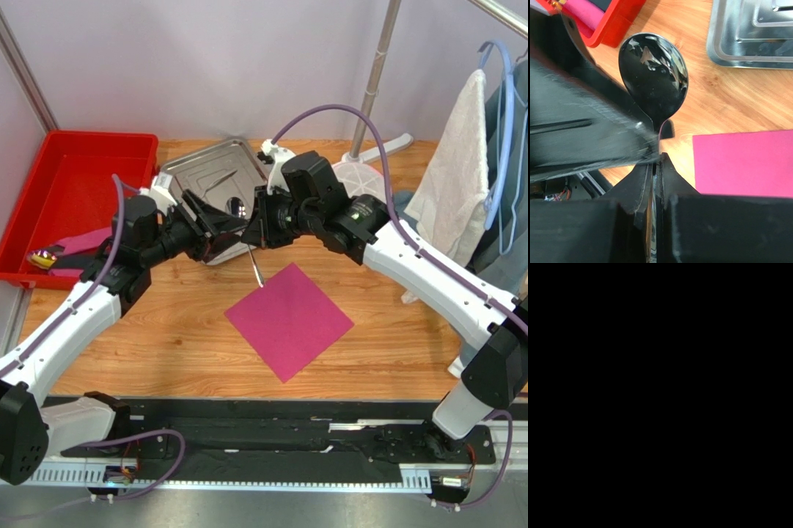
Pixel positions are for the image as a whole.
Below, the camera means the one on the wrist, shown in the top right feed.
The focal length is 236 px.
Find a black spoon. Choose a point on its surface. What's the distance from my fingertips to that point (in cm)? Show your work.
Where the fingertips would meet: at (652, 157), depth ≈ 14.9 cm
Black spoon: at (655, 74), depth ≈ 10.9 cm
Ahead = object depth − fingertip depth = 10.9 − 14.9 = -4.0 cm
Right of the fingertips ≈ 0.1 cm
Down from the fingertips ≈ -4.3 cm
Total distance = √(ahead² + right² + down²) = √((-4.0)² + 0.1² + (-4.3)²) = 5.9 cm
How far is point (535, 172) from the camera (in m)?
0.121
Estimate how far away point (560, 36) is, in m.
0.155
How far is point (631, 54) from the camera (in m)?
0.108
